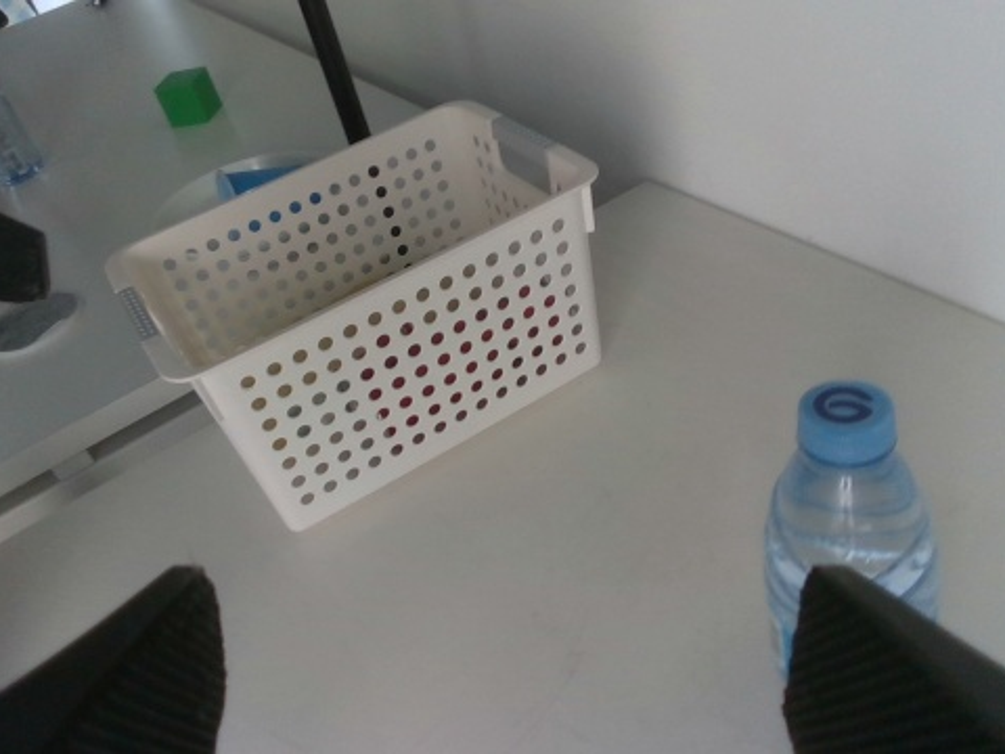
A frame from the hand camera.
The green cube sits 1084 mm from the camera.
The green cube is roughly 69 mm across.
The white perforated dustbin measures 251 mm across.
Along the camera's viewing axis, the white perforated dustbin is 516 mm out.
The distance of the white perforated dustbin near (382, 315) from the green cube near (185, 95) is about 691 mm.
